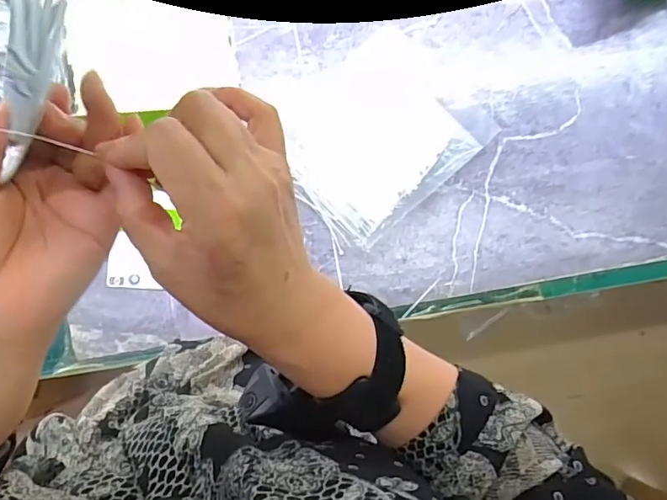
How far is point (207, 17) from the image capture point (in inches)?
22.78

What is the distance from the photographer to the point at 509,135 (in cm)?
70.2

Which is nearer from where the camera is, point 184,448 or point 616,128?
point 184,448

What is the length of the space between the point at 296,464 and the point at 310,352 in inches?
2.06

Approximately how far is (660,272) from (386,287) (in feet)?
1.211

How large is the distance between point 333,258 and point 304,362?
1.289 feet

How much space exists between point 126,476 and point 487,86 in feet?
2.089

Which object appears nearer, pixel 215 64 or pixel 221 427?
pixel 221 427

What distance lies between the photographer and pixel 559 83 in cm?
72.9

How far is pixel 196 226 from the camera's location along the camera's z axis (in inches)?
8.24

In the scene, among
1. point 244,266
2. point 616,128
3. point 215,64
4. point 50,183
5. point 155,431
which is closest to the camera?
point 244,266

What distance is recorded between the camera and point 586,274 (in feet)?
2.248

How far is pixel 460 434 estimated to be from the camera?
0.937 feet

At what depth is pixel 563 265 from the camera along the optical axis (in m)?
0.687

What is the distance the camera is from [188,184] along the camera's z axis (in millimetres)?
205

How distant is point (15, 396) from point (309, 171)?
0.472 meters

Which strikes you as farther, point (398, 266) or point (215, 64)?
point (398, 266)

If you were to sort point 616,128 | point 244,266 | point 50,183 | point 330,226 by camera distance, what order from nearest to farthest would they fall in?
1. point 244,266
2. point 50,183
3. point 330,226
4. point 616,128

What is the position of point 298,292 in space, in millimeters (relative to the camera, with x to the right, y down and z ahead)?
(-17, 21, 252)

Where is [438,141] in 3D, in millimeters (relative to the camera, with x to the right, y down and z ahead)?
(134, -139, 671)

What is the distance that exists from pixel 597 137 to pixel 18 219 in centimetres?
71.7

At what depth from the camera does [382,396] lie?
11.05 inches

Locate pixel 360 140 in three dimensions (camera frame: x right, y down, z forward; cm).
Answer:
(3.5, -14.2, 67.3)
